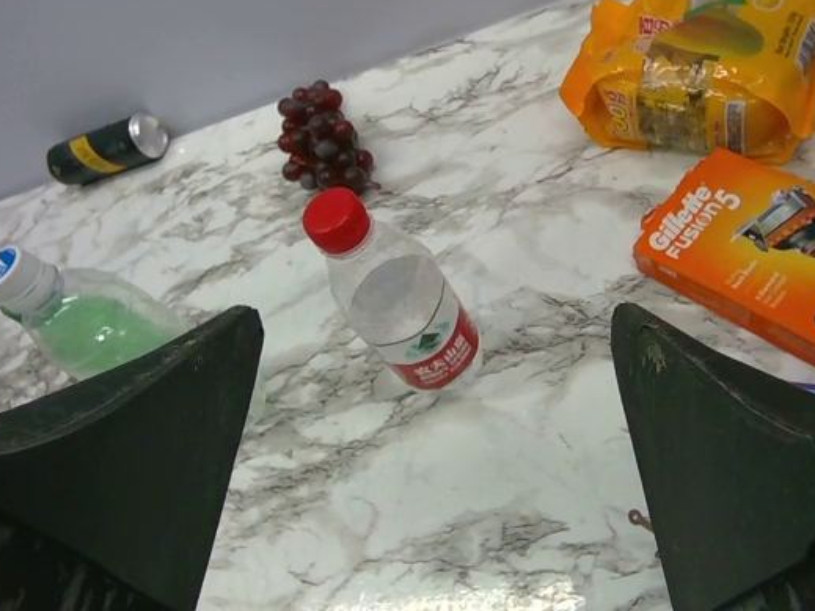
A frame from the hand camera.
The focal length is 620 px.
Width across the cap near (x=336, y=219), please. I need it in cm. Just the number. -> 3.3
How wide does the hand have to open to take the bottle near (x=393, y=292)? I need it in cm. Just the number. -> 6.0
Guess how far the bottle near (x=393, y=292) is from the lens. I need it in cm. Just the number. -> 33.9
